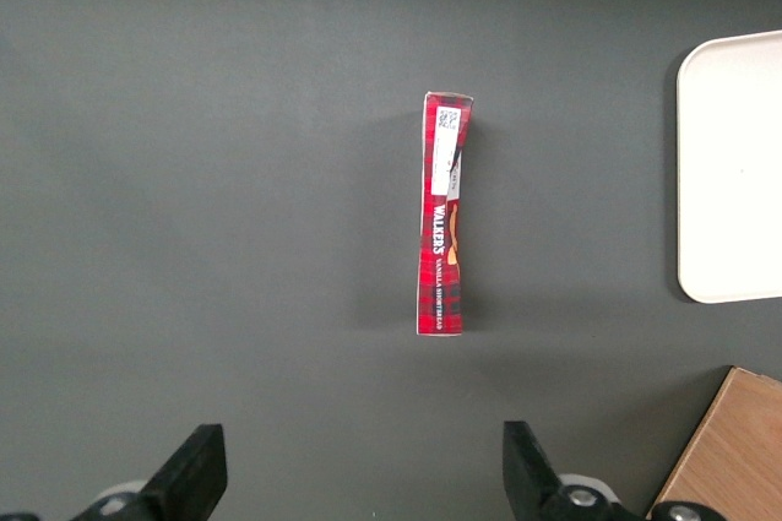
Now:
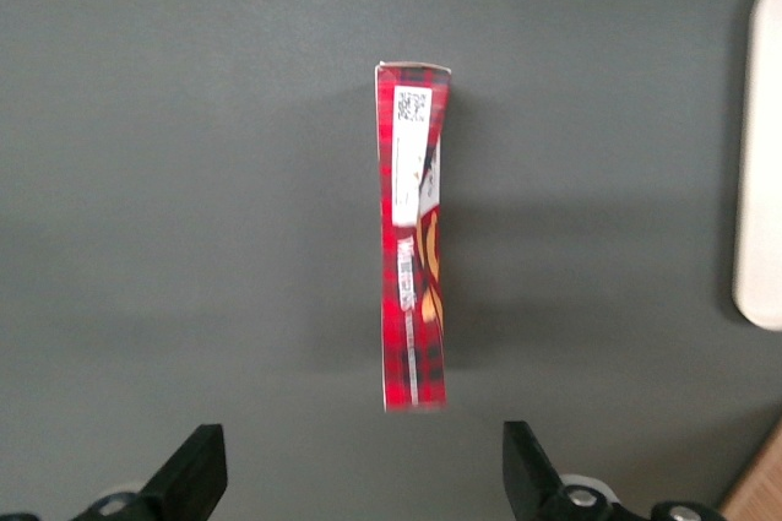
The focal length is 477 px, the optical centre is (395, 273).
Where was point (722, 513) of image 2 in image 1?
[679, 463]
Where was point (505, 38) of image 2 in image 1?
[509, 85]
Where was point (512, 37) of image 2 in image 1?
[514, 85]
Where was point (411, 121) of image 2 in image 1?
[447, 129]
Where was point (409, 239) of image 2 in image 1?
[443, 206]
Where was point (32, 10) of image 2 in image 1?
[186, 56]
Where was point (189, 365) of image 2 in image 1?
[259, 320]
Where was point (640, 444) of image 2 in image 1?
[612, 400]
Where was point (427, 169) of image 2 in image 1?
[455, 163]
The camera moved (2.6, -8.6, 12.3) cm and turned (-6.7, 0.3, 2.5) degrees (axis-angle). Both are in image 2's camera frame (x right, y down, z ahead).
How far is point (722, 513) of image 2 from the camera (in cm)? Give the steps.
Match in image 1: (679, 463)
Lens distortion: small
Without the rotation = (679, 463) rotated by (6.7, -0.3, -2.5) degrees = (672, 389)
Shift in y = 389 - 513 = -124 px
Pixels from centre = 389 - 273 = 116 px
Depth = (focal length · move down - pixels from centre · move ahead) / shift = (477 · (-8.6) - 116 · 12.3) / (-124) = (-4102.2 - 1426.8) / (-124) = -5529 / (-124) = 44.6 cm
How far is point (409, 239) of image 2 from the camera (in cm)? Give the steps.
Match in image 1: (443, 206)
Lens distortion: small
Without the rotation = (443, 206) rotated by (6.7, -0.3, -2.5) degrees = (437, 146)
Shift in y = 146 - 239 = -93 px
Pixels from centre = 146 - 273 = -127 px
Depth = (focal length · move down - pixels from centre · move ahead) / shift = (477 · (-8.6) - (-127) · 12.3) / (-93) = (-4102.2 - (-1562.1)) / (-93) = -2540.1 / (-93) = 27.3 cm
